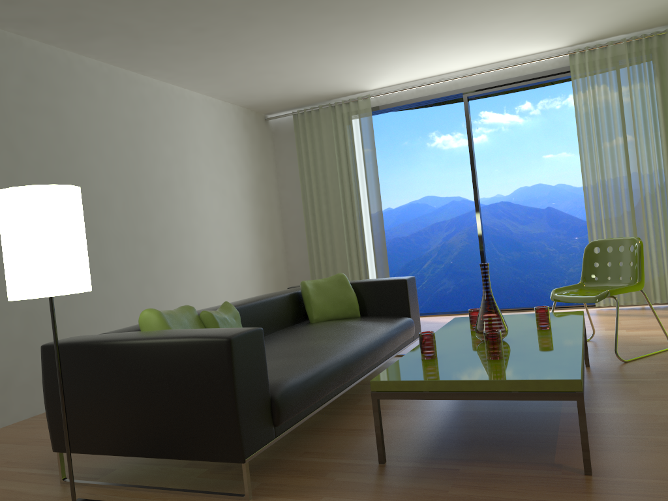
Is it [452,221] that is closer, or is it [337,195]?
[337,195]

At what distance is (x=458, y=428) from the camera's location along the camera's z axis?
272cm

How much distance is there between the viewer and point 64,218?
6.83 feet

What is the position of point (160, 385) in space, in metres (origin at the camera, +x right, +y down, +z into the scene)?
(-0.69, 0.53, 2.28)

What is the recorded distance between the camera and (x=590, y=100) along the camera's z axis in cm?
573

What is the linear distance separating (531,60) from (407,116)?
673 centimetres

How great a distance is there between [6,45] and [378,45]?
290cm

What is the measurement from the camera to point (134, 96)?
5.08 metres

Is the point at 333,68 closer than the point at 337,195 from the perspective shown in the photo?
Yes

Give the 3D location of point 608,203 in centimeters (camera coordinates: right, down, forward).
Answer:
(272, -46, 572)

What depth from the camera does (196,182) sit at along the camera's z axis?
19.0 feet

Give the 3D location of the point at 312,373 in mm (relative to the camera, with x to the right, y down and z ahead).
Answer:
(-102, 577, 2713)

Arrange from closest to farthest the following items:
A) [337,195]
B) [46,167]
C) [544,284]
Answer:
[46,167] < [337,195] < [544,284]

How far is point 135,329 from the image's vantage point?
282 centimetres

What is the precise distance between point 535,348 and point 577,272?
32.3 ft

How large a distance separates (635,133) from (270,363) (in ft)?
14.8

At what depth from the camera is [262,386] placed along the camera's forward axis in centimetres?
233

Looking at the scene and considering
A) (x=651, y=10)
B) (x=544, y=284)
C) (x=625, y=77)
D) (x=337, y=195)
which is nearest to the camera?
(x=651, y=10)

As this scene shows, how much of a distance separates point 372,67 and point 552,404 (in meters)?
3.88

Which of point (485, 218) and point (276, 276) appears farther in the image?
point (485, 218)

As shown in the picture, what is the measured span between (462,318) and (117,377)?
2271 millimetres

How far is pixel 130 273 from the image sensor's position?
4832 mm

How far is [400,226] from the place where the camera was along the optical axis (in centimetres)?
1255
